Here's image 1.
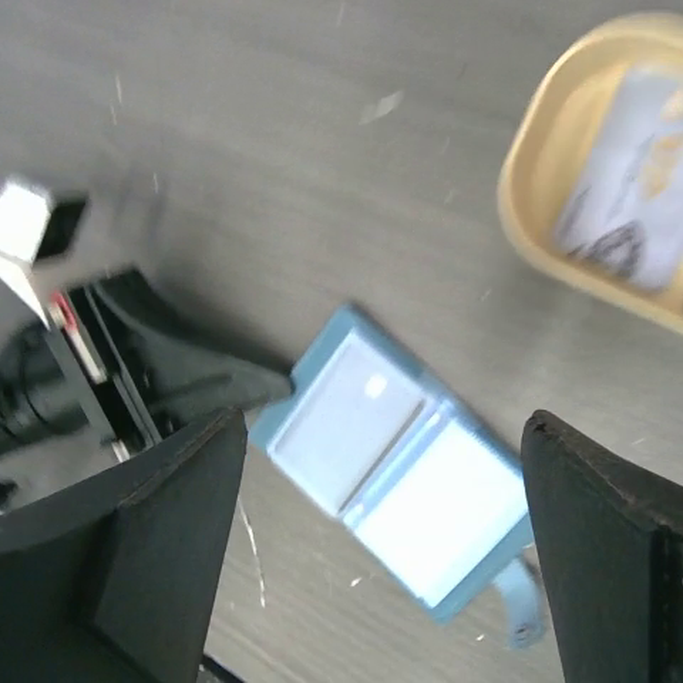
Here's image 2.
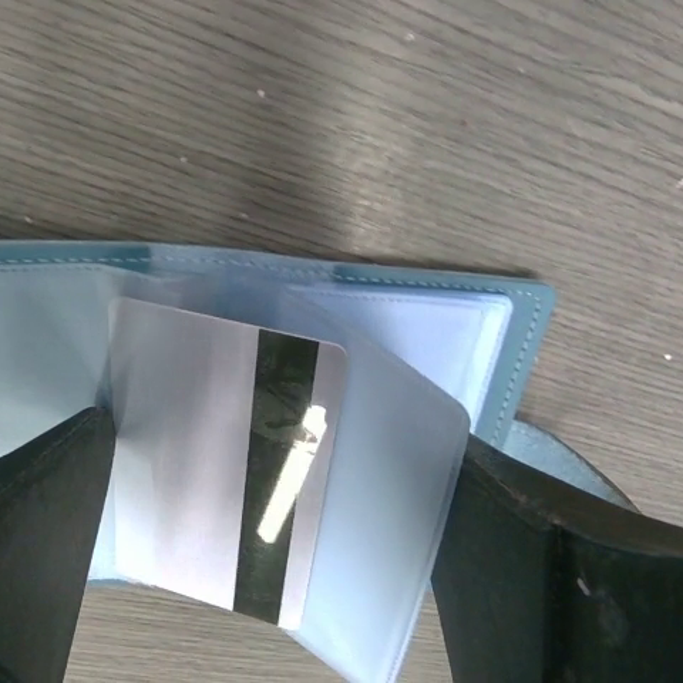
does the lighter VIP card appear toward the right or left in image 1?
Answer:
right
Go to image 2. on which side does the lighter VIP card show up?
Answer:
left
